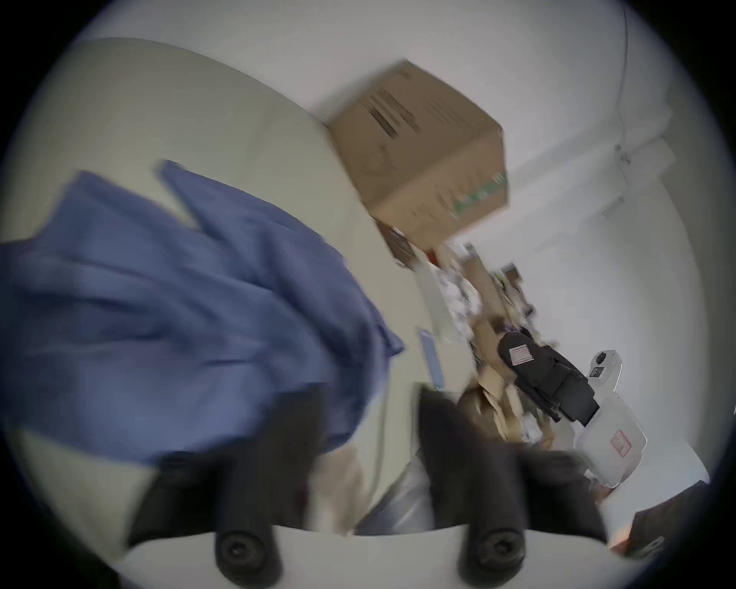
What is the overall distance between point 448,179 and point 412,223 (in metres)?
0.225

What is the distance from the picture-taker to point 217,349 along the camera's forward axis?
0.171 metres

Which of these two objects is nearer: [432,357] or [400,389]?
[400,389]

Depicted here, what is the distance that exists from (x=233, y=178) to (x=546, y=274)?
3.549 m

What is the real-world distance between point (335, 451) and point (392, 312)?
35.5cm

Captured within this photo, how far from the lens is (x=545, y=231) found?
236.6 cm

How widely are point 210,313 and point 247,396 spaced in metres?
0.088

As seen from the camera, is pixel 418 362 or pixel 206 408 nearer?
pixel 206 408

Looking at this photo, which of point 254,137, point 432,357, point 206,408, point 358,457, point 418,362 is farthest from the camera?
point 432,357

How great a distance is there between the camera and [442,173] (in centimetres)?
55.1

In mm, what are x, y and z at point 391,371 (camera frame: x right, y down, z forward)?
(45, 150, 413)

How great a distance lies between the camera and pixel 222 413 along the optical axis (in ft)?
0.486

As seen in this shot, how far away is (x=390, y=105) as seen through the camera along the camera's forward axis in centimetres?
63.2

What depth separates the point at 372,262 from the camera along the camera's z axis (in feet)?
1.863

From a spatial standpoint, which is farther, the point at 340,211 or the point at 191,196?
the point at 340,211

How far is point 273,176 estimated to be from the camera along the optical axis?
36.7 cm

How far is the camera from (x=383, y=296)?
535mm

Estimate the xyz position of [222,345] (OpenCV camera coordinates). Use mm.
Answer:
(-140, 48, 176)

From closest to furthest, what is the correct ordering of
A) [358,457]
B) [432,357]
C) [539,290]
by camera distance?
[358,457] → [432,357] → [539,290]

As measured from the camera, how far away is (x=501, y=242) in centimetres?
251.0

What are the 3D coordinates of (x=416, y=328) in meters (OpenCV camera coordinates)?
(0.137, 0.093, 0.614)

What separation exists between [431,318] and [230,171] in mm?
676

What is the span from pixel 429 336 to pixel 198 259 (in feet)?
2.061
